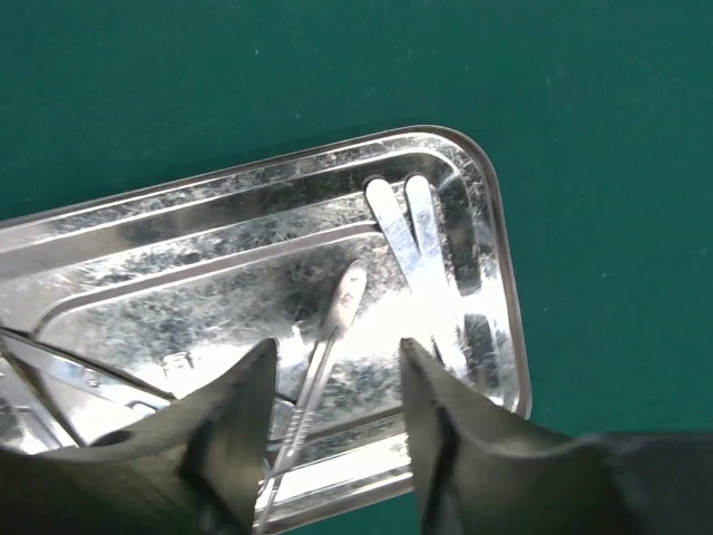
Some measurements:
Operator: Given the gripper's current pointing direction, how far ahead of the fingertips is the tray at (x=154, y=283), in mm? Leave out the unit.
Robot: 37
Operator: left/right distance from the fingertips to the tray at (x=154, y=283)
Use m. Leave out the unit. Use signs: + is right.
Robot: -0.079
